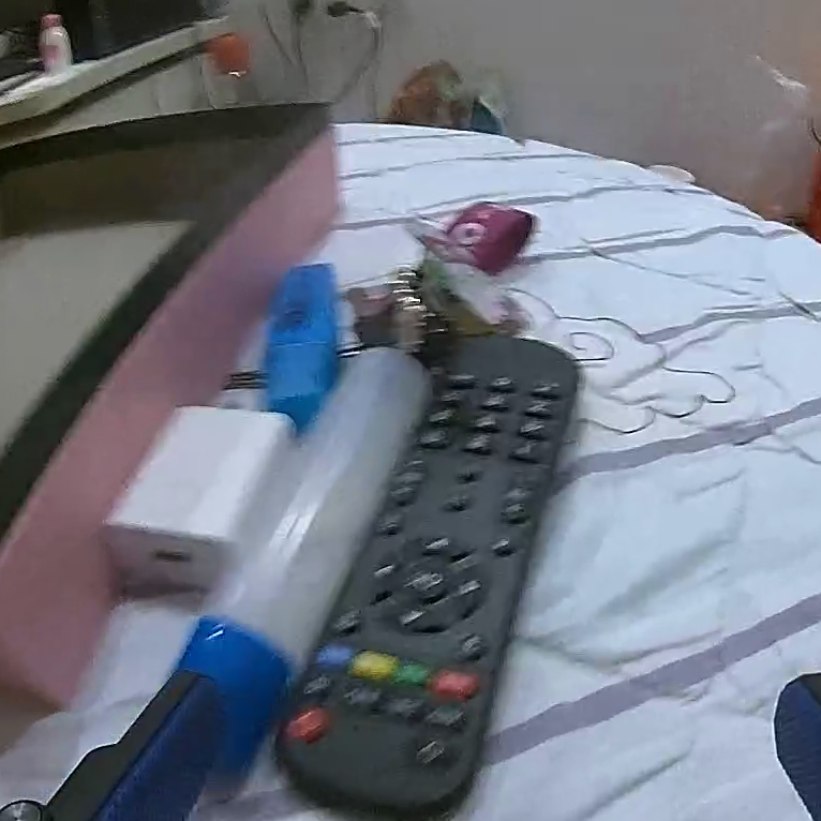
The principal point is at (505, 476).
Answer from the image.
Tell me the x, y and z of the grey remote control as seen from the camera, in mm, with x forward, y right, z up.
(155, -11, -17)
